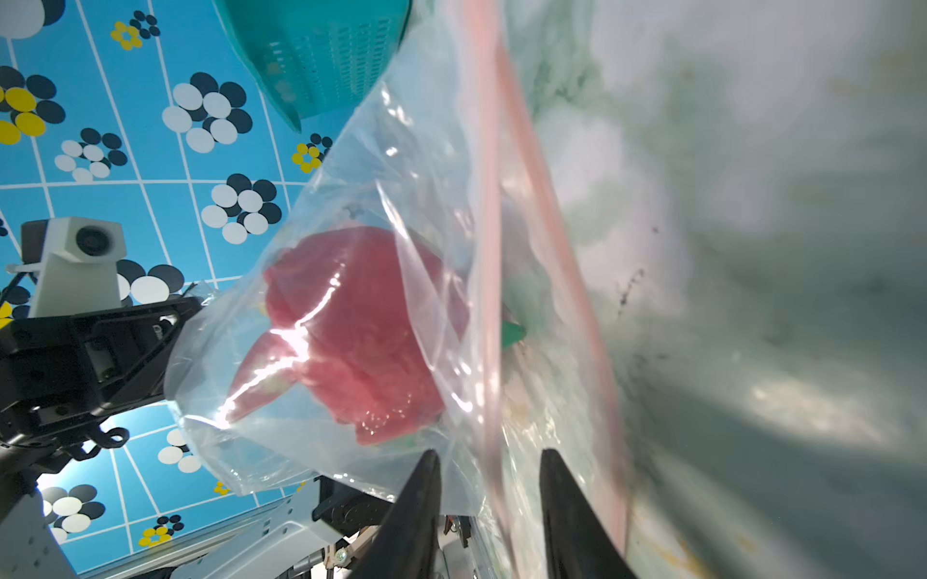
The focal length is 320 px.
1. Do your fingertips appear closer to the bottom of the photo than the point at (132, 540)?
No.
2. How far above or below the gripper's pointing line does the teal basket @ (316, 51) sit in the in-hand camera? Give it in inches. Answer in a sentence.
The gripper-frame vertical offset from the gripper line to the teal basket comes out to 4.8 inches up.
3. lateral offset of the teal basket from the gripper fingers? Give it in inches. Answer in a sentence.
For the fingers to line up with the teal basket, the hand should shift 4.7 inches to the left.
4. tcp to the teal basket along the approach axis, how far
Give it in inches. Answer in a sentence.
The forward distance from the fingertips along the tool axis to the teal basket is 8.2 inches.
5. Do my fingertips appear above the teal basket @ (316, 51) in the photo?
No.
